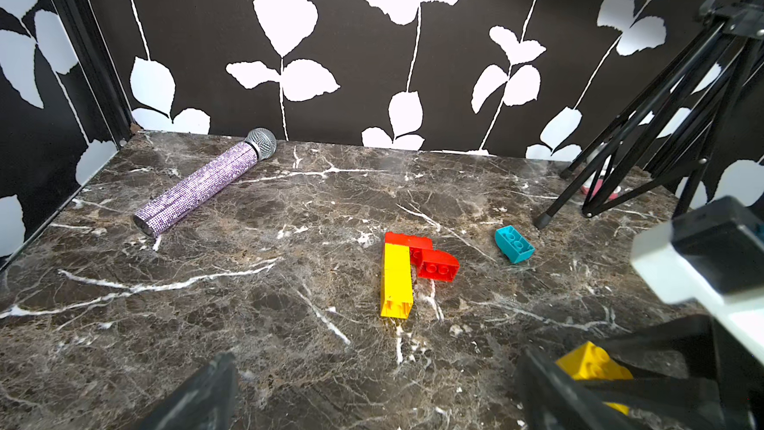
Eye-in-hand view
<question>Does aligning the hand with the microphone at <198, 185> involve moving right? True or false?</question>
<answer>False.</answer>
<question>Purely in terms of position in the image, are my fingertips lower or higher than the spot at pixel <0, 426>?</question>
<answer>Higher.</answer>
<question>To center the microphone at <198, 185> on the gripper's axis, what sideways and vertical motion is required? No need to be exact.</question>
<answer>Left 9 in; down 3 in.</answer>
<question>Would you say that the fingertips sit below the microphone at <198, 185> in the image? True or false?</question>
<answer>True.</answer>
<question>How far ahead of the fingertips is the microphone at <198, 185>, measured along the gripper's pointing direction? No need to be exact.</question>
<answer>12 in.</answer>
